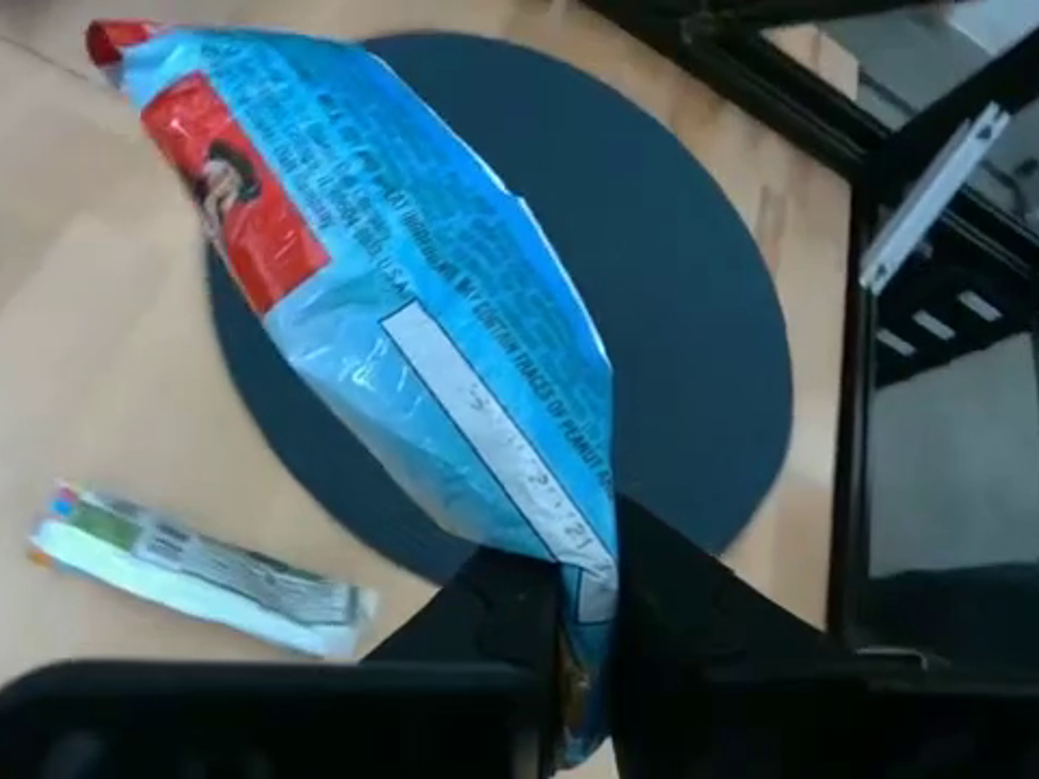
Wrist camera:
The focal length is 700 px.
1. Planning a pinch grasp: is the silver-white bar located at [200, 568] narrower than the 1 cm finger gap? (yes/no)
No
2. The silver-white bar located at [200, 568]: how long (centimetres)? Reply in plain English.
In real life, the silver-white bar located at [200, 568] is about 13.3 cm long.
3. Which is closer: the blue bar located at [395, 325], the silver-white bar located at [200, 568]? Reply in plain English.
Of the blue bar located at [395, 325] and the silver-white bar located at [200, 568], the camera is closer to the blue bar.
